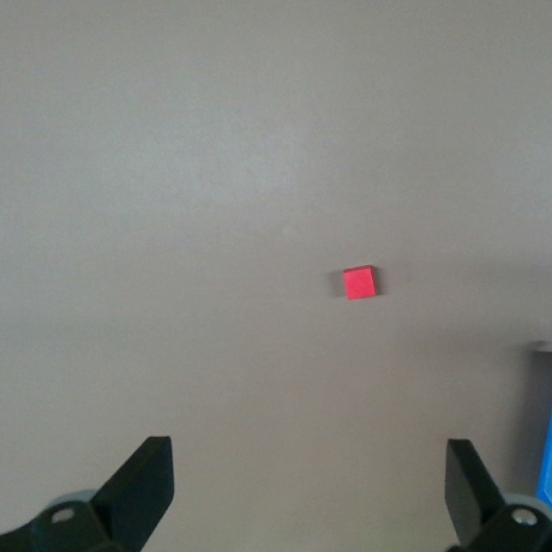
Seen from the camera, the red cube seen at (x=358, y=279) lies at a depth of 59.1 cm.
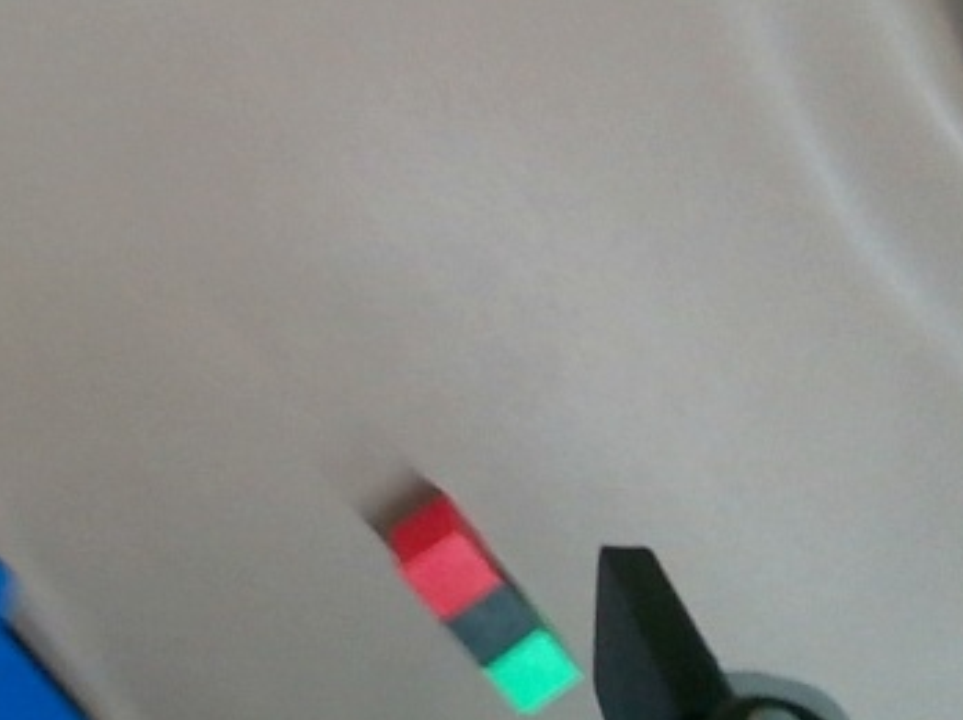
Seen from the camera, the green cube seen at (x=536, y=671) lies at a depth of 51.8 cm.
